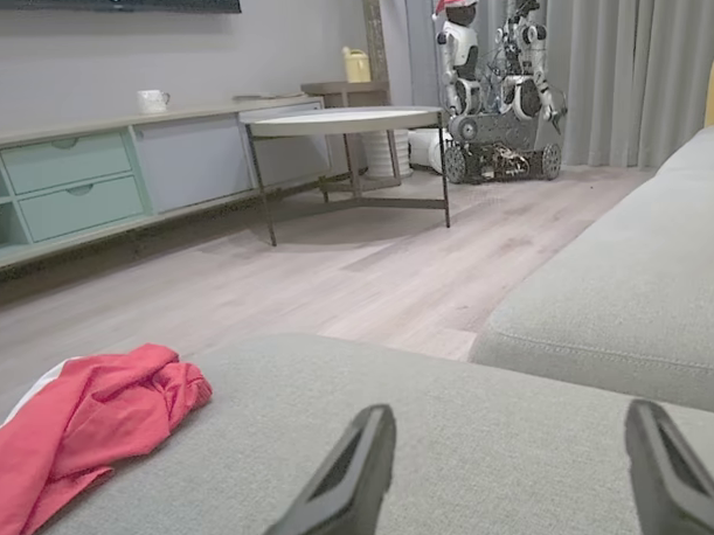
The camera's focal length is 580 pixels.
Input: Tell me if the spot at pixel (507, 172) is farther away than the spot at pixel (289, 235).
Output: yep
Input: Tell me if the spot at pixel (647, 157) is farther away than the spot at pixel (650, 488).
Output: yep
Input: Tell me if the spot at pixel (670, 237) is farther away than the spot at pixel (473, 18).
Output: nope
